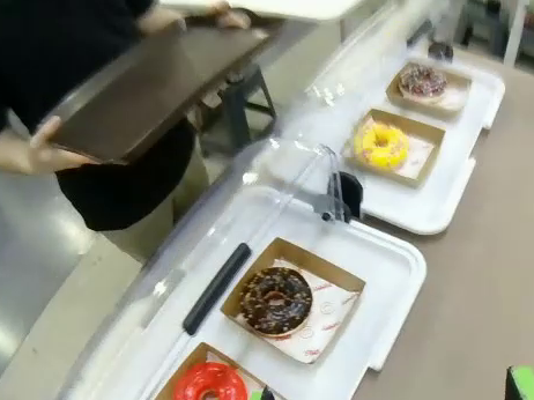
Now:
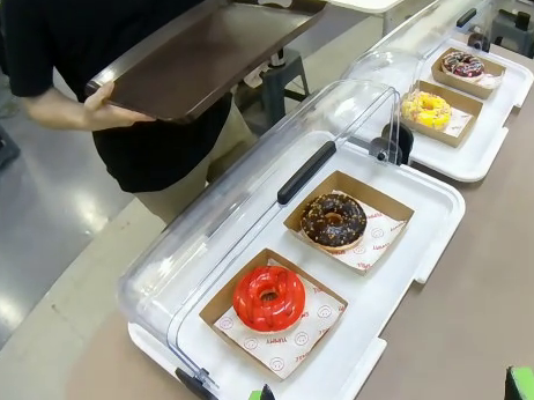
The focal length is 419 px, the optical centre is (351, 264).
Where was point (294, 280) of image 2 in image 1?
[234, 380]
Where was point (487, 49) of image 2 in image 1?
[450, 57]
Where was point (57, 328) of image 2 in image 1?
[38, 375]
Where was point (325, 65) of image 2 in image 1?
[287, 74]
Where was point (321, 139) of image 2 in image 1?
[234, 238]
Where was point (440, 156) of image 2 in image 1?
[398, 203]
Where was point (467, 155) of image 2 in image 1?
[429, 198]
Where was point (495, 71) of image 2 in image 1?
[460, 84]
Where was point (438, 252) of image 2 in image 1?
[395, 332]
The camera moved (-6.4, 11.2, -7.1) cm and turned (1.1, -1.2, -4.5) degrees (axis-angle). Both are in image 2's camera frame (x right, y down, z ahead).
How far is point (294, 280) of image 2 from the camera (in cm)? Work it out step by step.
Match in image 1: (234, 380)
Lens distortion: too large to triangulate
Depth by eye ≈ 52.5 cm
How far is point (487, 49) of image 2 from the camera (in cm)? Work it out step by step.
Match in image 1: (450, 57)
Lens distortion: too large to triangulate
Depth by eye ≈ 87.9 cm
